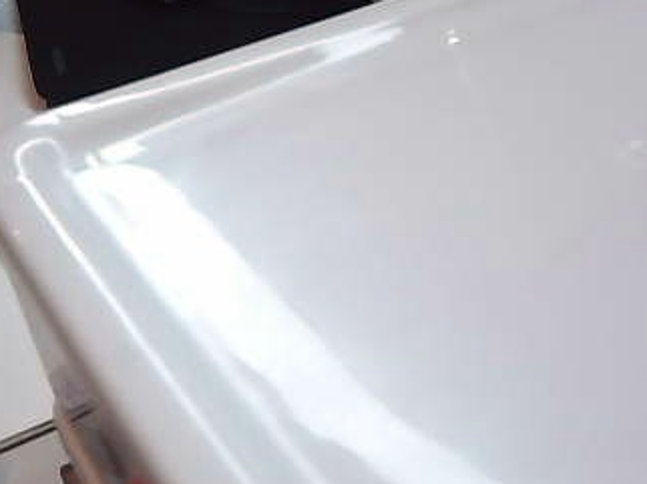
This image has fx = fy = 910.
### how far the spot at column 298, row 358 from the white lid at column 523, row 298
36mm.

### Which has the lower depth value, the spot at column 451, row 93 or the white lid at column 523, row 298?
The white lid at column 523, row 298.

### Which is closer: the spot at column 218, row 151, the spot at column 549, row 472?
The spot at column 549, row 472.

